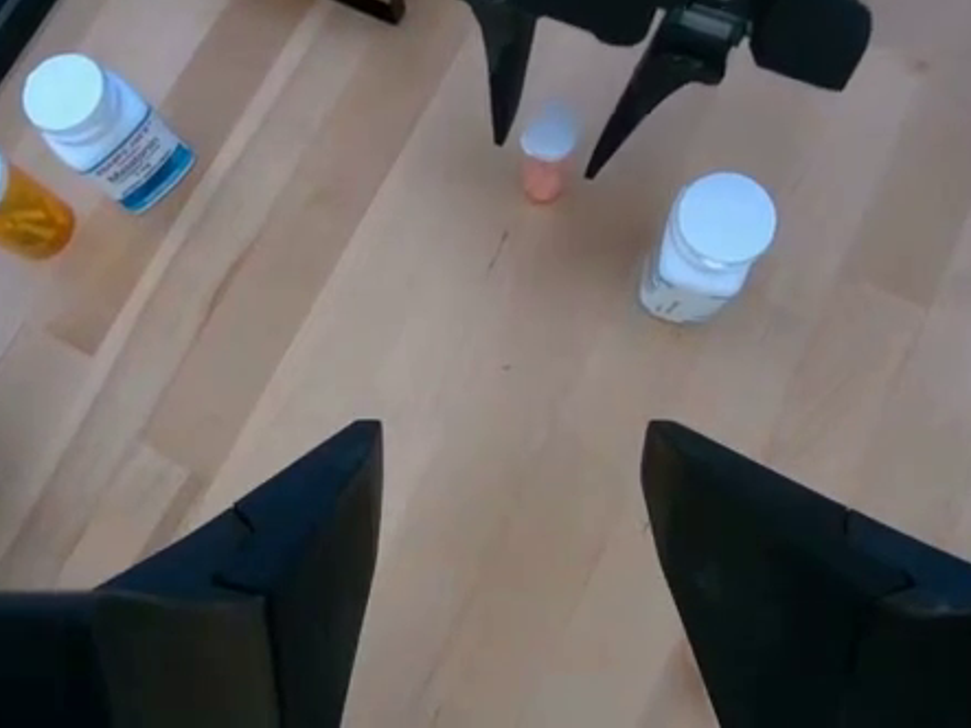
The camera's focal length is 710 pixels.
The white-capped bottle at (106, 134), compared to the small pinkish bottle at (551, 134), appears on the left side in the image.
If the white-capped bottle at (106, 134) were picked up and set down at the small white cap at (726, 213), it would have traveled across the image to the right.
